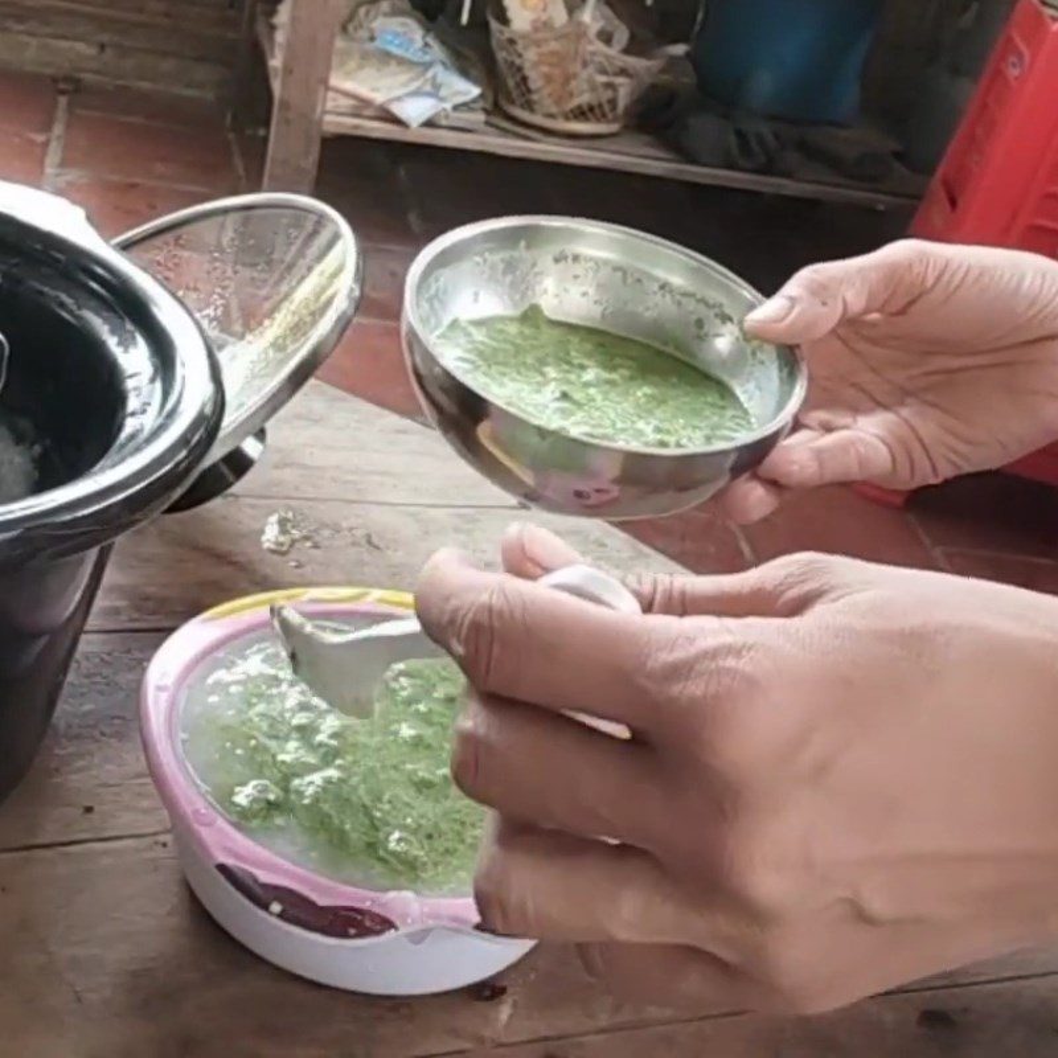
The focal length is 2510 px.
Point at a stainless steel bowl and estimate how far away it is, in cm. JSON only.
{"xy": [612, 304], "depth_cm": 91.1}
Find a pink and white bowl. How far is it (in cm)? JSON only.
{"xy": [283, 886], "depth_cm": 74.5}
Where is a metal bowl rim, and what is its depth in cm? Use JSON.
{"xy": [618, 230], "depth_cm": 91.1}
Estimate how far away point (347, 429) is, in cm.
98.8
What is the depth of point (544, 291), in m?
0.910
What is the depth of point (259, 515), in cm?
92.2
